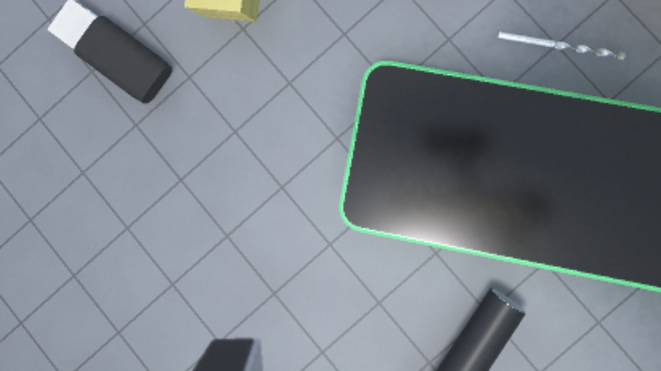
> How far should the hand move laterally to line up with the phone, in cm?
4.8 to the right
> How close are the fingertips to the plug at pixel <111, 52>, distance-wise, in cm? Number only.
25.6
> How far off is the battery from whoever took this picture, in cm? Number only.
29.7
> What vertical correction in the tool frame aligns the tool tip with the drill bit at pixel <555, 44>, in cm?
3.0 up
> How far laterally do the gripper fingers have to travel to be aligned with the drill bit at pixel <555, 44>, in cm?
5.9 to the right
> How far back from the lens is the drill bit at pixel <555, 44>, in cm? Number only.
31.6
